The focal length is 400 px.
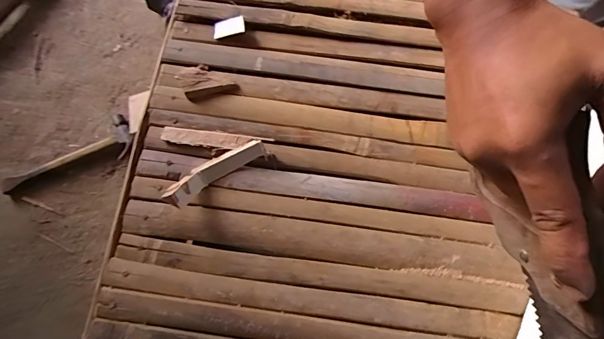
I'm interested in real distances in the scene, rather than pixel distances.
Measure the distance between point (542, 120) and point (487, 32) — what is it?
0.176ft

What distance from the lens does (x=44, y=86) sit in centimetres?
79.3

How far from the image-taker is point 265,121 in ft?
1.206

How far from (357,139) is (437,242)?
0.113 m

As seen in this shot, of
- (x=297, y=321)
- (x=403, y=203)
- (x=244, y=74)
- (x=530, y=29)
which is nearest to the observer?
(x=530, y=29)

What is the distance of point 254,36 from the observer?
0.391 meters

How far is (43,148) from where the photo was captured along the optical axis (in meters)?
0.759

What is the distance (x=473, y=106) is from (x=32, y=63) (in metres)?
0.906

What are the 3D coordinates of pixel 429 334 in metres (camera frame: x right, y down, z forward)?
(0.100, 0.130, 0.311)

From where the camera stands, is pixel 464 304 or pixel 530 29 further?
pixel 464 304

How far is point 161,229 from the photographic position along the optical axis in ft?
1.087

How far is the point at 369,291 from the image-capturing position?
320 millimetres

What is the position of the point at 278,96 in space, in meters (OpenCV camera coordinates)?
(-0.022, -0.069, 0.375)

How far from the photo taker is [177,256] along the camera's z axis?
325 mm

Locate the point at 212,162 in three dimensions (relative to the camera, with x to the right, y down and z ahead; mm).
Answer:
(-77, -6, 343)

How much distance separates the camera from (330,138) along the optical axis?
361mm

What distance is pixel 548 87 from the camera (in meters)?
0.182

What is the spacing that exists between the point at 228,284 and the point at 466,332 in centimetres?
19.2

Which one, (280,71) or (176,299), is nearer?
(176,299)

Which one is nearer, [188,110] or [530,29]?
[530,29]

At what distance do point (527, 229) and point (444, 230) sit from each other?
10.7 cm

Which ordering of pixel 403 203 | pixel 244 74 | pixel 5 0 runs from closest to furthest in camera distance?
pixel 403 203 → pixel 244 74 → pixel 5 0

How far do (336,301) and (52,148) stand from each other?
0.686 metres
